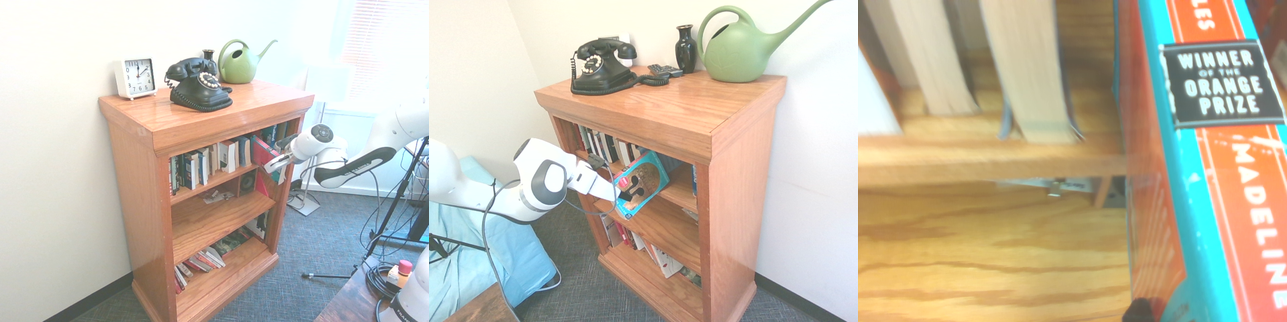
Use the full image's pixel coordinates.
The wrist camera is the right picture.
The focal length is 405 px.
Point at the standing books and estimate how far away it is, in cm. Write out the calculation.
Pixel: (1026, 67)
Opposite edges: (998, 77), (1060, 64)
Size in pixels = √((1060 - 998)² + (77 - 64)²) = 63 px
Real size ≈ 2.9 cm
Depth = focal length · real size / size in pixels = 405 · 2.9 / 63 = 18.6 cm
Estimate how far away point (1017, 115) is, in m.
0.20
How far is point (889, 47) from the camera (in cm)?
20.8
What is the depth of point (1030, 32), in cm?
17.0
